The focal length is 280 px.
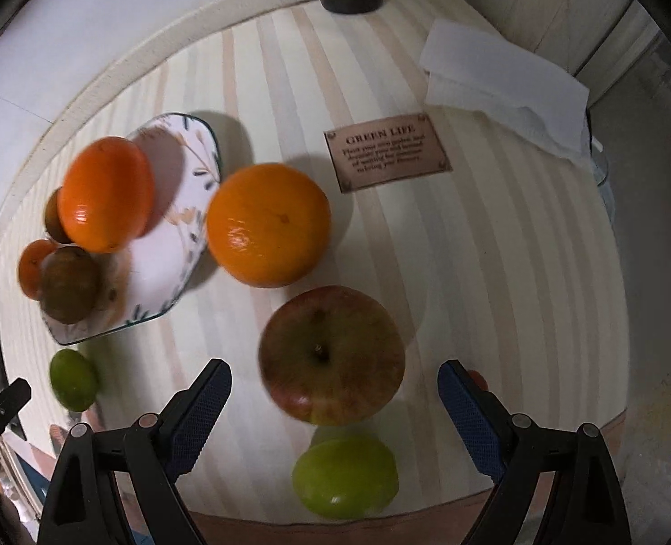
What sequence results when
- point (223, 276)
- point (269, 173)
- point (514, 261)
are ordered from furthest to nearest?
point (223, 276)
point (514, 261)
point (269, 173)

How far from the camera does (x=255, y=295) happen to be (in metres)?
0.167

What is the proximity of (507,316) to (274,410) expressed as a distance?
156 mm

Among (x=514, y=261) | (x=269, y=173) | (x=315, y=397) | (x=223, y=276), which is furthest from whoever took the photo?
(x=223, y=276)

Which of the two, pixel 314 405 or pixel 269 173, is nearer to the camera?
pixel 314 405

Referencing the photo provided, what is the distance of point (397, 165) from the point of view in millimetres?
162

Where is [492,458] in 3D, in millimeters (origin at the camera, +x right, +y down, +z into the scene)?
(45, 52, 58)

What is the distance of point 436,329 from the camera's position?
15.2 cm

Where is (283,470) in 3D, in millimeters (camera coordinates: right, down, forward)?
(-36, 135, 155)

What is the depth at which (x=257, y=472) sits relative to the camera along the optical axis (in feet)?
0.516

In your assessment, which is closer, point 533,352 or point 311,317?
point 311,317

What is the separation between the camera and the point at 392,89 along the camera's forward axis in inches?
6.59

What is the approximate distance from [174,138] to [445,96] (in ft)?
0.640

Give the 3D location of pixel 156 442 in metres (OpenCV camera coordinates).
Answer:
(-0.052, 0.048, 0.058)

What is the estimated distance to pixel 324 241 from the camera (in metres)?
0.134

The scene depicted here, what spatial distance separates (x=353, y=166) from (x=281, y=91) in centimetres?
9.0

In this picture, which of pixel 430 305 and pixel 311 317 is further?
pixel 430 305

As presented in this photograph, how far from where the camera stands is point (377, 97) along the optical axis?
0.168 metres

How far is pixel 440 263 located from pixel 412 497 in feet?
0.524

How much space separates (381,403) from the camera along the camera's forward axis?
102 mm

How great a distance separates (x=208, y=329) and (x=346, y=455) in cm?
11.6

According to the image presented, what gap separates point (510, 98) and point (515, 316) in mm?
150

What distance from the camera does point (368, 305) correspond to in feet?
0.363
